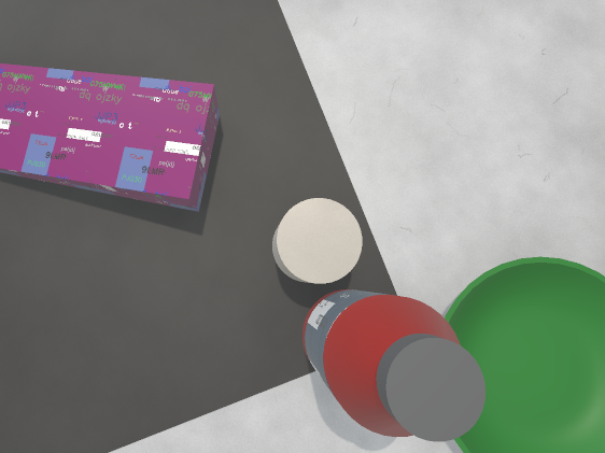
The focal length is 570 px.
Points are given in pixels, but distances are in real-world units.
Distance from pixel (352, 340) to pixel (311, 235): 76 millimetres
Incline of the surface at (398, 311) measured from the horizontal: 67°
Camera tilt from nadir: 7°
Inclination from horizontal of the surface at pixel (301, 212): 0°
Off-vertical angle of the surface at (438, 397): 90°
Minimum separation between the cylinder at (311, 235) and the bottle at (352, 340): 8 millimetres
